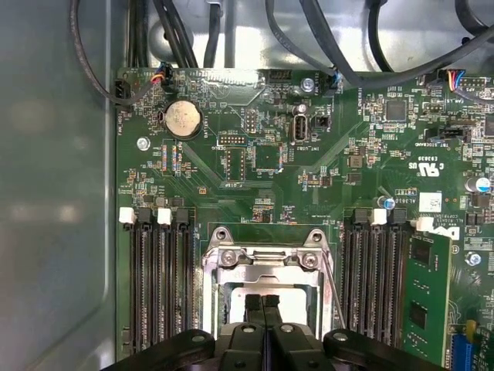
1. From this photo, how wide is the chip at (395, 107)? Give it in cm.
Best guess: 1.1 centimeters.
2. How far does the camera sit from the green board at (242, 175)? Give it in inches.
7.0 inches.
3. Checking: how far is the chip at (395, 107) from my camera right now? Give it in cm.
17.6 centimeters, roughly.
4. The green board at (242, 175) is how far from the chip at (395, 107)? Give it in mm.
Somewhere around 97 millimeters.
